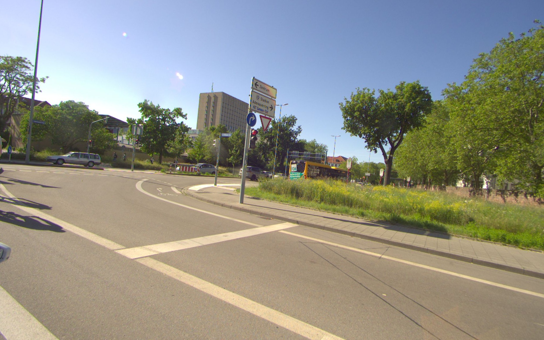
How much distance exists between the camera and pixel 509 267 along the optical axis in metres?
6.73

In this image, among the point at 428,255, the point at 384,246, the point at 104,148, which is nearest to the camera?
the point at 428,255

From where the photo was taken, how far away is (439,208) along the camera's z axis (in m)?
11.5

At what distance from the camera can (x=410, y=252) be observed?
7.53m

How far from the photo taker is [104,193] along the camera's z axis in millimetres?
11143

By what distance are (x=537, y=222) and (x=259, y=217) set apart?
34.1 ft

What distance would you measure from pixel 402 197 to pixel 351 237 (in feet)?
26.3

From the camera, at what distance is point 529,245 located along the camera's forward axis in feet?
29.2

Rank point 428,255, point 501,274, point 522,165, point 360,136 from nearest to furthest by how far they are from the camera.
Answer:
1. point 501,274
2. point 428,255
3. point 360,136
4. point 522,165

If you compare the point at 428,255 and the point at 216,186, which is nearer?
the point at 428,255

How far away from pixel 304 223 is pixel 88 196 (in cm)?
765

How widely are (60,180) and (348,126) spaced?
22081 millimetres

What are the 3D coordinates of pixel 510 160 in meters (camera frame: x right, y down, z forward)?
(23.96, -1.67, 28.23)

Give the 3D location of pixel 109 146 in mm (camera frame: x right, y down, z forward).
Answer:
(-27880, -5107, 47569)

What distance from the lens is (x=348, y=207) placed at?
13.3 meters

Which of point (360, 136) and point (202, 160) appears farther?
point (202, 160)

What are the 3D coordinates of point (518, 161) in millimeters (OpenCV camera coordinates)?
(24589, -1516, 27980)

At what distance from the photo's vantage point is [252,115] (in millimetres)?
12085

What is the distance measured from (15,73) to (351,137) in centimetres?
6510

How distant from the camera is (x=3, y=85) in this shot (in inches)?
2048

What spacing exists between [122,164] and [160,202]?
3308 centimetres

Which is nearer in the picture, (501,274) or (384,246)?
(501,274)

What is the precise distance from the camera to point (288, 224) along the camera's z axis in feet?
30.7
